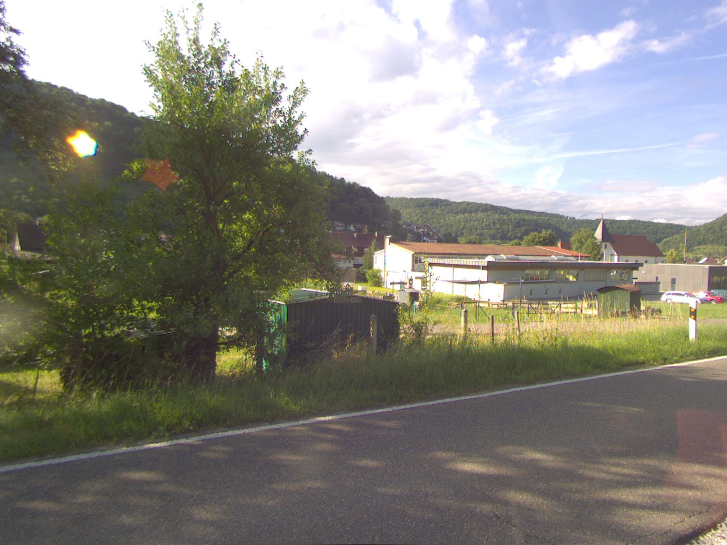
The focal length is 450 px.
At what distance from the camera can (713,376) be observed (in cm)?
679

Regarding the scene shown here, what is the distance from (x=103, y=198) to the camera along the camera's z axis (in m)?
6.55

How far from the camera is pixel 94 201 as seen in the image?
662 cm

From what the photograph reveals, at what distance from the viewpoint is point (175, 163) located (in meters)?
6.03

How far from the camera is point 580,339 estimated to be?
878 cm

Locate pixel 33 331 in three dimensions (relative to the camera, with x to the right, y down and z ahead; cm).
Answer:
(-481, 83, 654)

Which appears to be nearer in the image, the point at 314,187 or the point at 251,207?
the point at 251,207

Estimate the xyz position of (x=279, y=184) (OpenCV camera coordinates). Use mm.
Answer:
(-1265, -1271, 6729)

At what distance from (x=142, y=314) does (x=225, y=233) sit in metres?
1.82

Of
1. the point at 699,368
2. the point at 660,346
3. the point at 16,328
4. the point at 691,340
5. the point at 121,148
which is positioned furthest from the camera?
the point at 691,340

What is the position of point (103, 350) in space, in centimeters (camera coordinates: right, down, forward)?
(-370, 107, 637)

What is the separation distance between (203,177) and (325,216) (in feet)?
7.17

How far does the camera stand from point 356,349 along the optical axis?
294 inches

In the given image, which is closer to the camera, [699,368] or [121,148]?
[121,148]

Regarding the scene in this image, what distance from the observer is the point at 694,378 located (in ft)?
21.8

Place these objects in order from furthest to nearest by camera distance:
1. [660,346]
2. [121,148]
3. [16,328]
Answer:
[660,346]
[16,328]
[121,148]

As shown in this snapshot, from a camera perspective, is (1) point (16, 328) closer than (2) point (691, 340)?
Yes

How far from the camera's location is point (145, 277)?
5.33 m

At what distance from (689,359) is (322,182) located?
727cm

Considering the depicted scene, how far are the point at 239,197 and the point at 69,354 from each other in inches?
121

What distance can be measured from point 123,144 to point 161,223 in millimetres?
1016

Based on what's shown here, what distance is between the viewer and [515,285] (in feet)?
186

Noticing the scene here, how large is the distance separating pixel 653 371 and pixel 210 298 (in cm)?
681
